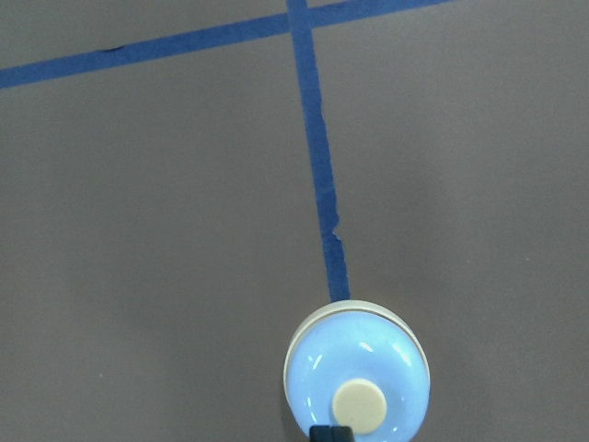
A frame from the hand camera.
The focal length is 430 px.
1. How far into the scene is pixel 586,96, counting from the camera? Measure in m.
Roughly 0.194 m.
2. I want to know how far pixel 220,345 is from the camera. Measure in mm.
The depth is 210 mm.
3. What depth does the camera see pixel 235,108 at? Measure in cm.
The depth is 20.9 cm.
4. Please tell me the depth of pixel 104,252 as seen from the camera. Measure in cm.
Around 21.5 cm.
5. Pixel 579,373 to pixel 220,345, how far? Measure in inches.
The distance is about 6.6 in.
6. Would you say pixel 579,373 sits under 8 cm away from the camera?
Nope.
